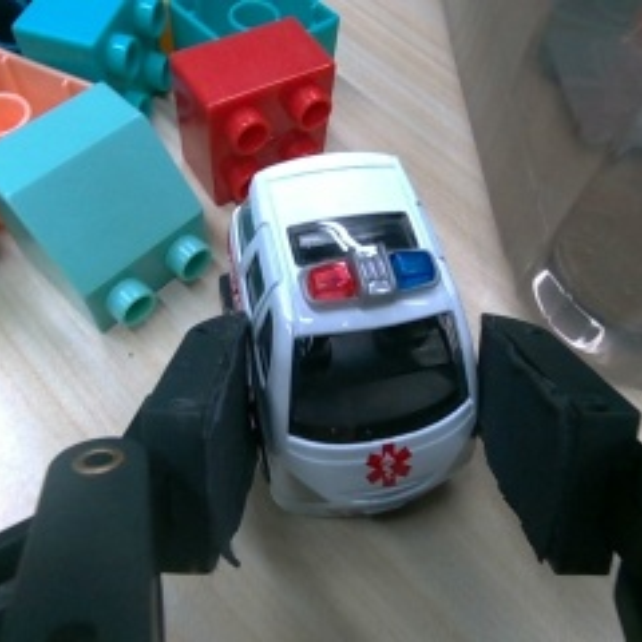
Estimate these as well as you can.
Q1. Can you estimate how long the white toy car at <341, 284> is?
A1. 5.8 centimeters.

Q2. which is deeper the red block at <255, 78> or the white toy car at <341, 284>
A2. The red block.

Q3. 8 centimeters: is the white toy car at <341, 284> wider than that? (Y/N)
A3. N.

